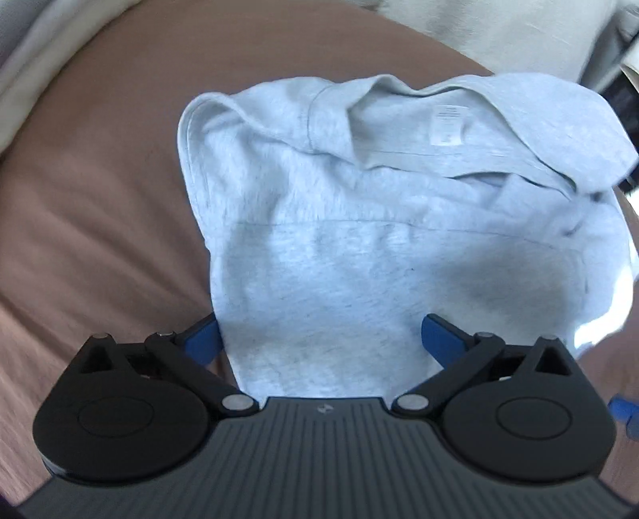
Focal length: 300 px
### If I'm looking through this camera, how far away is the brown bedsheet at x=100, y=208 (cm)? Number only.
12.5

### Quick one: how much further out is the spot at x=443, y=48 than the light grey T-shirt at x=359, y=223 (cm)? Number only.
8.5

### Can you tell how far the spot at x=411, y=164 is from the camera (cm)? Number only.
15.6

### Tell me how far into the scene the spot at x=323, y=46 sits, measured from the camera. Report lengths in cm. Number only.
17.2

### camera to the spot at x=373, y=214 distance pls
Report lengths in cm. Number only.
14.1

### For the spot at x=320, y=333 and the spot at x=324, y=15, which is farther from the camera?
spot at x=324, y=15

